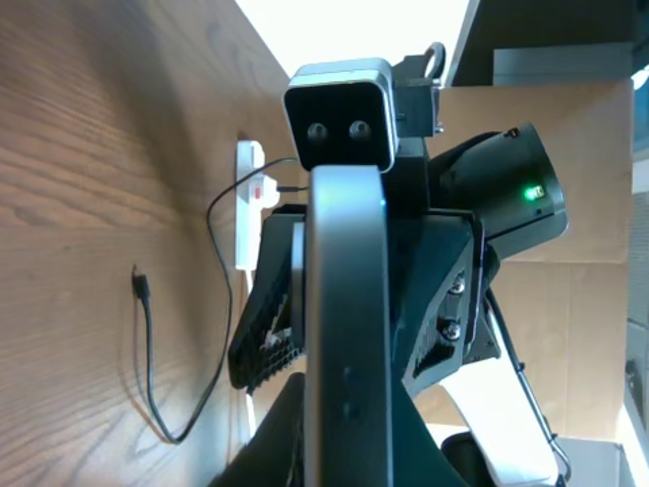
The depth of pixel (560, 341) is 1.01 m.
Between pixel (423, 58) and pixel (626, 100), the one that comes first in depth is pixel (423, 58).
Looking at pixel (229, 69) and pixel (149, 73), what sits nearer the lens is pixel (149, 73).
